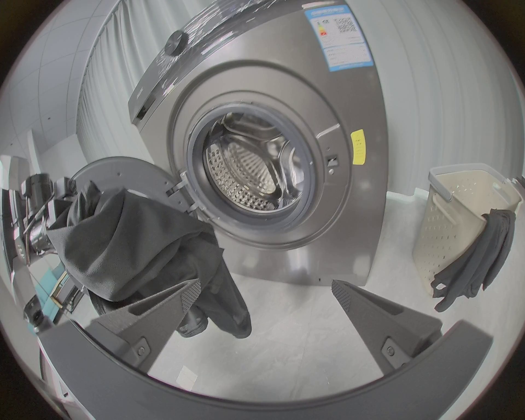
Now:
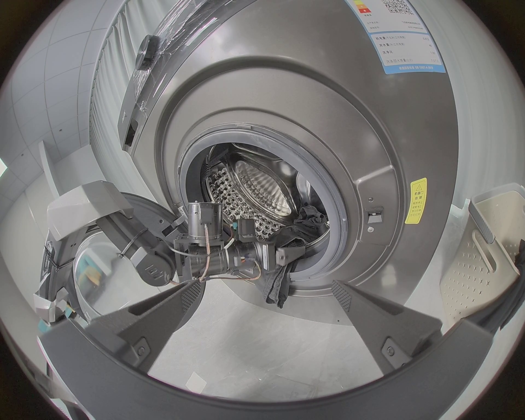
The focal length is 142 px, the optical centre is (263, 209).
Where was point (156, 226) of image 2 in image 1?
[161, 188]
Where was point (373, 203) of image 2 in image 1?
[329, 151]
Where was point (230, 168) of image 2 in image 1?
[222, 149]
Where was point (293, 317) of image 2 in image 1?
[279, 282]
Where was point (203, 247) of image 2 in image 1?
moved
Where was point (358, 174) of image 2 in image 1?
[318, 131]
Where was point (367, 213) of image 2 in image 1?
[327, 159]
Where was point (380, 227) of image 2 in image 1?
[337, 169]
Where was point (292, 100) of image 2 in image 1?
[277, 86]
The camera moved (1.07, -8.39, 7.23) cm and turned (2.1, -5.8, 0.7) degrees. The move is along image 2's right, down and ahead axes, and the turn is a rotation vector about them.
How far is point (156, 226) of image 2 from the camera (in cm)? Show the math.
Match in image 1: (161, 188)
Lens distortion: too large to triangulate
Depth by eye ≈ 29.1 cm
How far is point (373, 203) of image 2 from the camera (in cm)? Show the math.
Match in image 1: (329, 151)
Lens distortion: too large to triangulate
Depth by eye ≈ 13.3 cm
